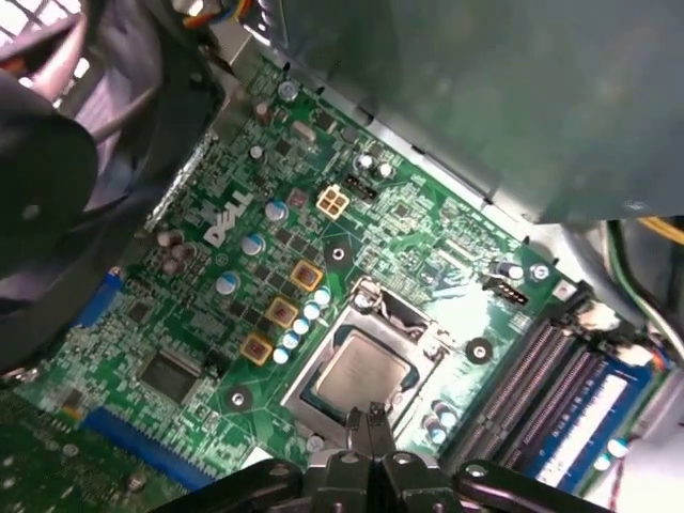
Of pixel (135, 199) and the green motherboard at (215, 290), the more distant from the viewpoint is the green motherboard at (215, 290).
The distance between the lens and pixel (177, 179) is 17.7 cm.
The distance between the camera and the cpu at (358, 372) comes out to 17.8 cm.
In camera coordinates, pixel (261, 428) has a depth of 18.1 cm.
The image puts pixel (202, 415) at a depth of 18.0 cm.
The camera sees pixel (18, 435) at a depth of 14.2 cm.
